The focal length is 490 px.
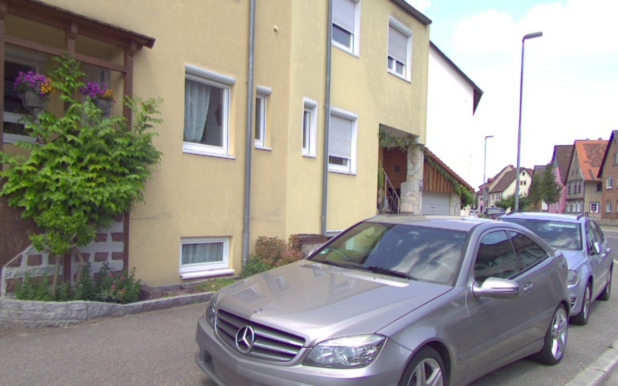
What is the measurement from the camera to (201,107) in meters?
8.38

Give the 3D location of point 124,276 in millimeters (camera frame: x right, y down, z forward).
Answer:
(-2479, 1075, 6316)

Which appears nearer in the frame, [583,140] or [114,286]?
[114,286]

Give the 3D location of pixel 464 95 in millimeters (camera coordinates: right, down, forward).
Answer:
(7345, -4482, 25151)

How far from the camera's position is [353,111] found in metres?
12.0

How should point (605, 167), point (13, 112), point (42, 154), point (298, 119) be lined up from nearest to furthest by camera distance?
point (42, 154) < point (13, 112) < point (298, 119) < point (605, 167)

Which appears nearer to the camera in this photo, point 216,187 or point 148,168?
point 148,168

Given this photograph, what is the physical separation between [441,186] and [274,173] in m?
9.58

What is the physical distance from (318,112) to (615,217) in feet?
203

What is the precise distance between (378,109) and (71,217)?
913 centimetres

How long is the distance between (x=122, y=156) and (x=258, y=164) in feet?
11.3

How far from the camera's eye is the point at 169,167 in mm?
7437

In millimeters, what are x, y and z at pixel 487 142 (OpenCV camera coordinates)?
(16208, -4385, 48399)

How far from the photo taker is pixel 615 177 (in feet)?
207

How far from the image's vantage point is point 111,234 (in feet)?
20.8

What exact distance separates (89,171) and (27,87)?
1.18m

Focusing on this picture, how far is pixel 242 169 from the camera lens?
8795 millimetres

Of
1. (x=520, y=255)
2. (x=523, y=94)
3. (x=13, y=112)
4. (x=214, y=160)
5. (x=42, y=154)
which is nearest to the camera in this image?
(x=520, y=255)

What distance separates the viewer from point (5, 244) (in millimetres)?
5157

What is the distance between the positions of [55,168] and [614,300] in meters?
9.16

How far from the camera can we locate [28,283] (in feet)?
17.0

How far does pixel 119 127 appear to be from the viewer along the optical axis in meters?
6.62

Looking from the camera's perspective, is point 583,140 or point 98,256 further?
point 583,140
